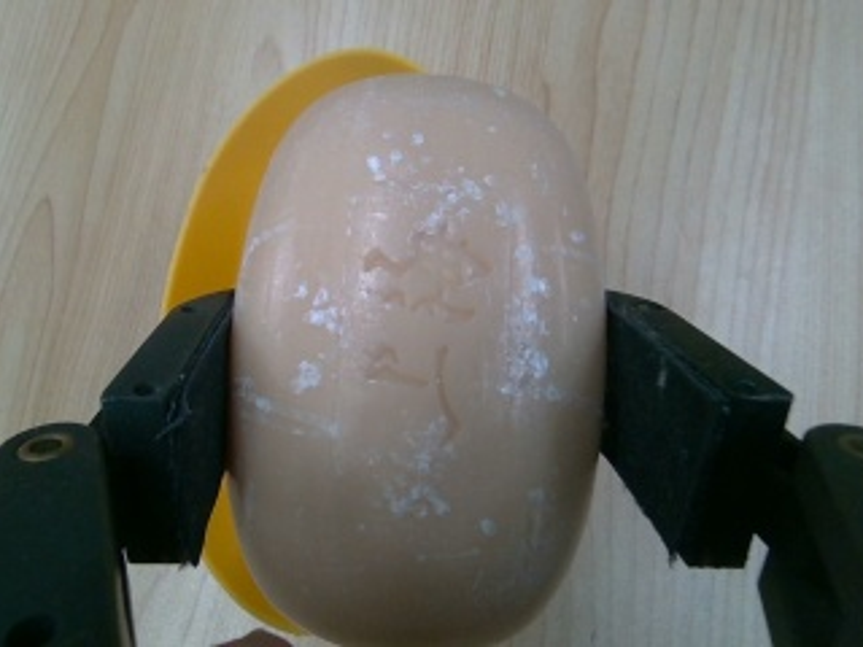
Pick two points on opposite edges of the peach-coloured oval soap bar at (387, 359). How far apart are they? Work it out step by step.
Real size ≈ 5.3 cm
Edge pixels: (232, 355), (602, 365)
Size in the image = √((602 − 232)² + (365 − 355)²) = 370 px
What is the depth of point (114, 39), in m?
0.202
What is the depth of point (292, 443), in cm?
7.7
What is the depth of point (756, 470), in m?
0.068
